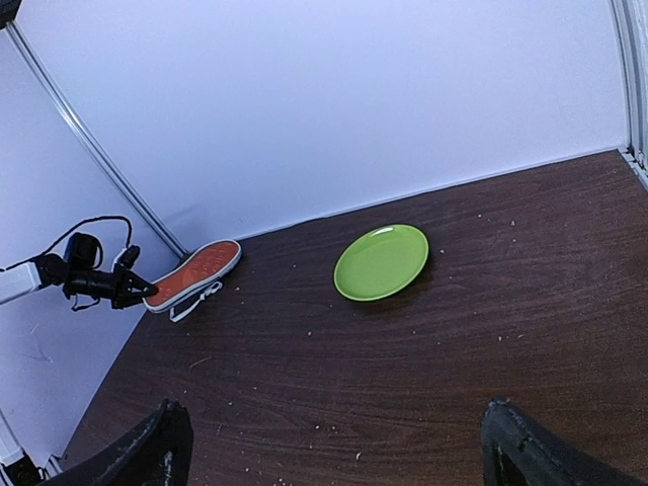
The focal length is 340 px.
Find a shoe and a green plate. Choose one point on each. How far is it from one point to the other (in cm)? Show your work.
Shoe: at (217, 257), depth ≈ 74.3 cm
Green plate: at (386, 258), depth ≈ 51.5 cm
Offset in the image plane ≈ 33.7 cm
Depth offset = 74.3 - 51.5 = 22.8 cm
Total distance = √(offset in the image plane² + depth offset²) = √(33.7² + 22.8²) = 40.7 cm
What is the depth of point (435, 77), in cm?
47.8
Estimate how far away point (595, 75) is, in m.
0.375
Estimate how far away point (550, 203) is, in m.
0.428
